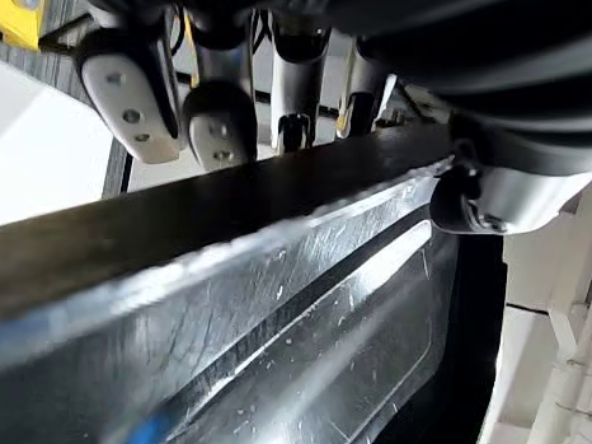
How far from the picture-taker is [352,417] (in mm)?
156

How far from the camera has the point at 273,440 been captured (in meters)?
0.119

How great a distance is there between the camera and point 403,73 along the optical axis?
0.064 m

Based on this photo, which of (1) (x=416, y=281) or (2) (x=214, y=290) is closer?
(2) (x=214, y=290)

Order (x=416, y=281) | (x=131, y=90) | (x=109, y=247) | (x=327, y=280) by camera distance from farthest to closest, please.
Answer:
1. (x=416, y=281)
2. (x=327, y=280)
3. (x=131, y=90)
4. (x=109, y=247)

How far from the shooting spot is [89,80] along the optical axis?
8.3cm

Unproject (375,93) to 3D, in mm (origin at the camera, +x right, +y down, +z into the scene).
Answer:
(29, -47, 144)

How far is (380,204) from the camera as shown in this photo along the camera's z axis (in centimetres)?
11.3

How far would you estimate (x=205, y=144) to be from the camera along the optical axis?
11.3 centimetres

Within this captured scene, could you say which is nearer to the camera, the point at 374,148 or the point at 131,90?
the point at 131,90

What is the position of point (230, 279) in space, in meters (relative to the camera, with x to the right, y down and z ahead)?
(-0.014, 0.012, 0.082)

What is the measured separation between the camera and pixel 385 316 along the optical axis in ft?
0.520

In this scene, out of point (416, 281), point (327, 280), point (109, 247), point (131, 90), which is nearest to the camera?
point (109, 247)

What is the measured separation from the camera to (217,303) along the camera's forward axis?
0.274 feet

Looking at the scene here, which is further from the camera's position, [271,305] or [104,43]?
[271,305]

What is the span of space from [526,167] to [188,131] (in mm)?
84

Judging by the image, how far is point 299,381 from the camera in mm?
120

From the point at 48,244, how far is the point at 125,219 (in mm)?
14

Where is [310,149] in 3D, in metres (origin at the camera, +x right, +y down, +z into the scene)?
(0.004, -0.022, 0.115)

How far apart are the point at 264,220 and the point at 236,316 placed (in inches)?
1.01

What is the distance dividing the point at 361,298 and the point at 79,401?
0.096 metres

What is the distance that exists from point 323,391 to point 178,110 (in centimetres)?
10.3
